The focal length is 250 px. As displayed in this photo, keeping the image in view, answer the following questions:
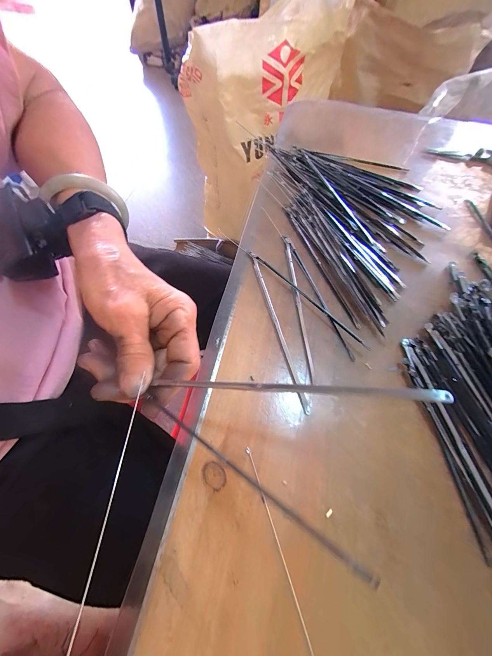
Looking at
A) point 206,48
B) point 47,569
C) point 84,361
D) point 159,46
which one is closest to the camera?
point 84,361

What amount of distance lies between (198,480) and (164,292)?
0.145m

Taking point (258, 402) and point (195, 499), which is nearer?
point (195, 499)

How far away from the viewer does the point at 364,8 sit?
0.580 meters

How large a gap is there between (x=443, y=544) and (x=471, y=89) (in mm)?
919

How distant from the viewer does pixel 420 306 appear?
0.890ft

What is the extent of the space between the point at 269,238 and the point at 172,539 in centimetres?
30.3

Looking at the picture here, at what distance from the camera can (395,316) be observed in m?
0.266

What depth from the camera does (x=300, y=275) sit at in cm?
28.2

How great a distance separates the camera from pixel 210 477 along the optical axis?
0.191 metres

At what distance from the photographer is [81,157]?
0.733 feet

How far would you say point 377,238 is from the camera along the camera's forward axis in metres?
0.310

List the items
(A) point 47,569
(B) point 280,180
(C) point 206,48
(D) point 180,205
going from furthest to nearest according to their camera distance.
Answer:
(D) point 180,205 → (C) point 206,48 → (B) point 280,180 → (A) point 47,569

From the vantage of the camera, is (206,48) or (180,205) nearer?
(206,48)

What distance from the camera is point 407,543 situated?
0.580ft

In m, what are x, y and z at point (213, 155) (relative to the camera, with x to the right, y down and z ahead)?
(-0.105, -0.552, 0.789)

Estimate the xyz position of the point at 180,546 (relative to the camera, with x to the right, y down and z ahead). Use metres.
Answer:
(-0.046, 0.153, 0.172)

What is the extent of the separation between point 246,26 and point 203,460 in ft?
2.568

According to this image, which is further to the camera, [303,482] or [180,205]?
[180,205]

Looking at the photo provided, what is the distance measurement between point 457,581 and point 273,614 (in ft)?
0.415

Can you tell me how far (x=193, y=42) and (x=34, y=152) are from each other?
54.1cm

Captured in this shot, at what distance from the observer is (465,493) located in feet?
0.624

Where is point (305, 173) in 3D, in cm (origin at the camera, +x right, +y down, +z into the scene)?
(8.3, -21.8, 34.7)
